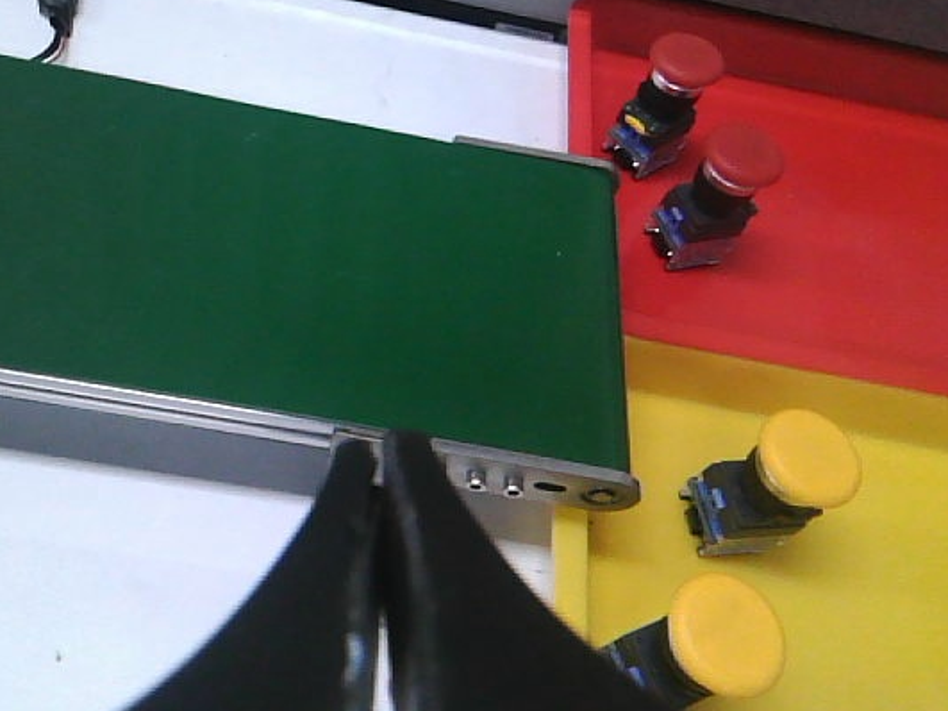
If this photo were printed as a transparency, would the red button at (682, 58) appear on the left or right when viewed face-down? left
If the gripper moved right, as seen from its wrist camera, would that carry it toward the yellow button at (727, 638)? yes
Comparing closeness to the camera, which of these claims is accurate: the red button at (682, 58) is nearer or the yellow button at (727, 638) is nearer? the yellow button is nearer
